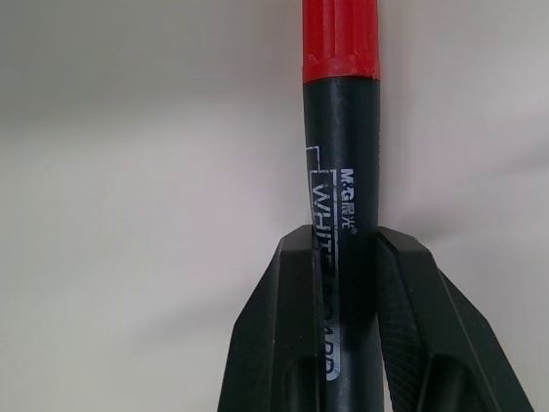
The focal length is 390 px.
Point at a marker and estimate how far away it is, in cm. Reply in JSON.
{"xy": [341, 25], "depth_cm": 7.8}
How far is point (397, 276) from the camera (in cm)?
7.3
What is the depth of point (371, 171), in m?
0.086
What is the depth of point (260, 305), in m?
0.067
